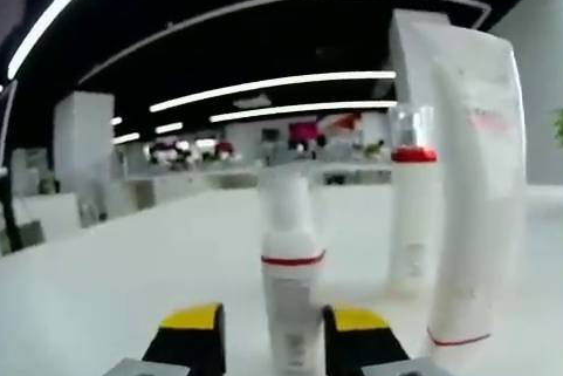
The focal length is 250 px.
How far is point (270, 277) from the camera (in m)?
0.11
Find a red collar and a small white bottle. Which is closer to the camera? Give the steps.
Red collar: at (414, 155), depth: about 17.0 cm
Small white bottle: at (290, 275), depth: about 10.8 cm
Compare the depths: 10.8 < 17.0
Closer to the camera: small white bottle
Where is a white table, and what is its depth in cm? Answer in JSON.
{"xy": [80, 316], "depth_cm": 16.2}
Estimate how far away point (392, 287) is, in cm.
19.5
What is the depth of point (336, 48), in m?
3.31
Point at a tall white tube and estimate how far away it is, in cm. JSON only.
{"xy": [475, 199], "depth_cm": 7.6}
